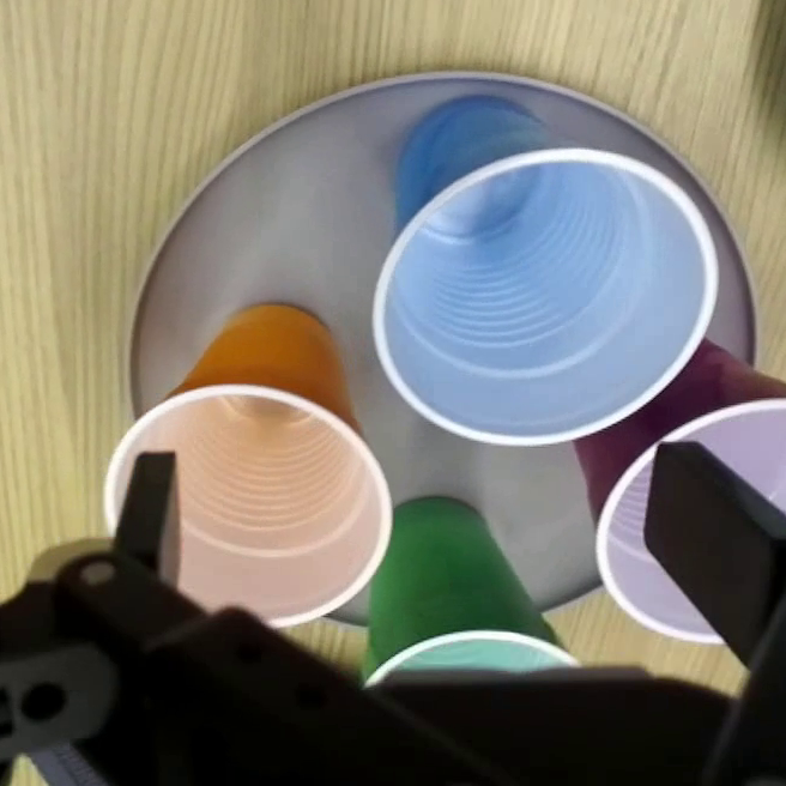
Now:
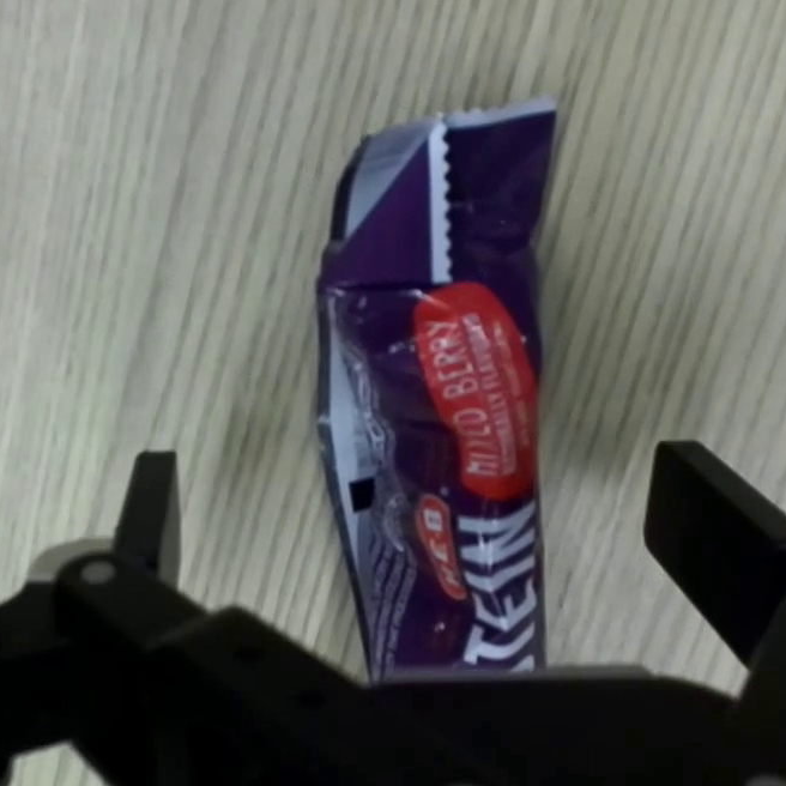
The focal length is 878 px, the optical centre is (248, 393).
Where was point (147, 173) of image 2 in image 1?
out of view
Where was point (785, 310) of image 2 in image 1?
out of view
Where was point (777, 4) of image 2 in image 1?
out of view
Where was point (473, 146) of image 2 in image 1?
out of view
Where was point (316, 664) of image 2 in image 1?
on the gripper
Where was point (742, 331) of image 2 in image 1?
out of view
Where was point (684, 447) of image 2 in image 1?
on the gripper
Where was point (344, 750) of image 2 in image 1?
on the gripper
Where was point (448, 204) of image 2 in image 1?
out of view
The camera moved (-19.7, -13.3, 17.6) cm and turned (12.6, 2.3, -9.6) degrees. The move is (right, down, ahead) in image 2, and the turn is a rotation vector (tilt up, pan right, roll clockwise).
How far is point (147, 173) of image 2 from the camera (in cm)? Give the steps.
Match in image 1: out of view, so can't triangulate
Depth by eye ~ 17.6 cm
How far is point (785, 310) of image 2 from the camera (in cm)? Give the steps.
Match in image 1: out of view, so can't triangulate
Depth by eye ~ 16.9 cm
